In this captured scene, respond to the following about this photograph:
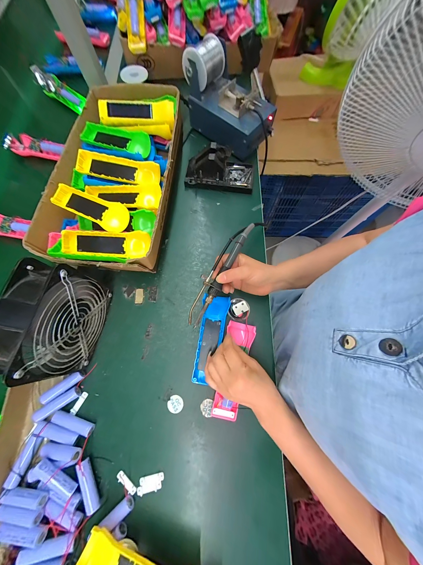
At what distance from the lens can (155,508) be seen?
0.958ft

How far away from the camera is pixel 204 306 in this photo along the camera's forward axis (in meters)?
0.309

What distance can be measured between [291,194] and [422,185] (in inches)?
19.91

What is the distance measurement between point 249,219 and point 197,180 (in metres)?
0.151

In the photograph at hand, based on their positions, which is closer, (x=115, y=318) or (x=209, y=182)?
(x=115, y=318)

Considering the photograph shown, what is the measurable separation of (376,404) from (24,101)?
1256 mm

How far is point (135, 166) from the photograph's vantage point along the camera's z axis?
1.250 feet

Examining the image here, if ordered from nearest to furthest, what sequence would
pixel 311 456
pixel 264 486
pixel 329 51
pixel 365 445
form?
pixel 365 445, pixel 311 456, pixel 264 486, pixel 329 51

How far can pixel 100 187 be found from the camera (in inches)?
14.67

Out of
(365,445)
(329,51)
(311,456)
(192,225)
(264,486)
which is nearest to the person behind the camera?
(365,445)

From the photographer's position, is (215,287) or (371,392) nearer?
(371,392)

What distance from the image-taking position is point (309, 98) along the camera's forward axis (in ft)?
2.285

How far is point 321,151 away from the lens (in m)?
0.835

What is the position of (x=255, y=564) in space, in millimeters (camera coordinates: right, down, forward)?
(63, 407, 274)

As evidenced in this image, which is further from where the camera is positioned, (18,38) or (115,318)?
(18,38)

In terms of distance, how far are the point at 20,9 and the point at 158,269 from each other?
45.54 inches

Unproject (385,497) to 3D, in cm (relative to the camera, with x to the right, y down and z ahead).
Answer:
(13.4, 16.6, 14.6)

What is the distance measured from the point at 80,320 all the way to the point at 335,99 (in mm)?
1027

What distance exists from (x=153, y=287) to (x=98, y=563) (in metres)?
0.385

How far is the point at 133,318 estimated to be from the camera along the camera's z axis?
36.8 cm

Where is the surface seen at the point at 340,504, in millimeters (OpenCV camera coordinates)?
(159, 274, 234)

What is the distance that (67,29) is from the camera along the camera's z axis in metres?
0.398

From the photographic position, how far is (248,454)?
30.6 cm
